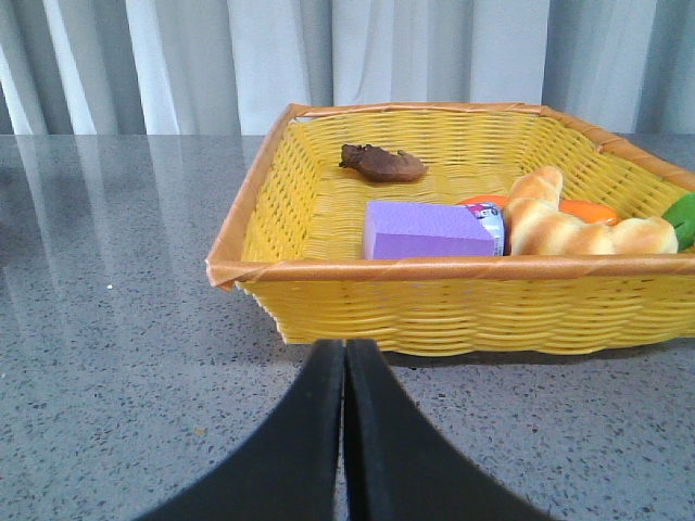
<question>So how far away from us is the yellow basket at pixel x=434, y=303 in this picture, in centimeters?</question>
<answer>Around 24.6 cm.</answer>
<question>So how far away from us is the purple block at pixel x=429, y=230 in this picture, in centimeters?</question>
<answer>Around 27.2 cm.</answer>
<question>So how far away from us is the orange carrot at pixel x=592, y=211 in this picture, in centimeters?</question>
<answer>Around 35.4 cm.</answer>
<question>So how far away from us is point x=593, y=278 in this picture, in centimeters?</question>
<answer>Around 23.3 cm.</answer>
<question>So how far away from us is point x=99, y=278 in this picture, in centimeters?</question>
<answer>Around 38.1 cm.</answer>
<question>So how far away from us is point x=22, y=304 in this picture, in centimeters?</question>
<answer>Around 35.1 cm.</answer>
